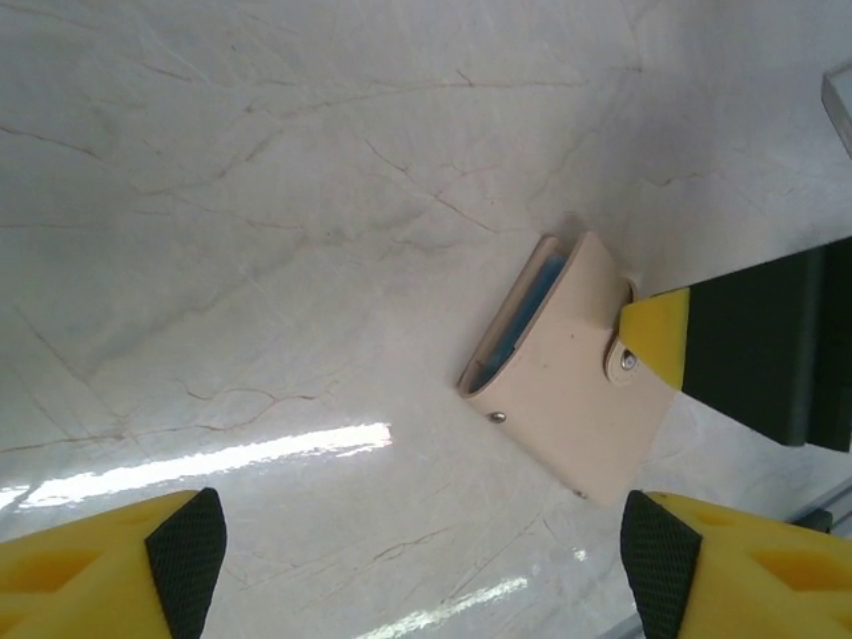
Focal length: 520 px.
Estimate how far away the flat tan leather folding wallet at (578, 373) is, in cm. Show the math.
Real span ~ 8.2 cm
Endpoints: (531, 453), (632, 283)
Span in pixels = sqrt((632 - 531)**2 + (453 - 283)**2) = 198 px
Distance = focal length * real span / span in pixels = 520 * 8.2 / 198 = 21.5 cm
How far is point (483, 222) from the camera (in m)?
0.186
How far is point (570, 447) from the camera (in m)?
0.208
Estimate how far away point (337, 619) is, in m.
0.176
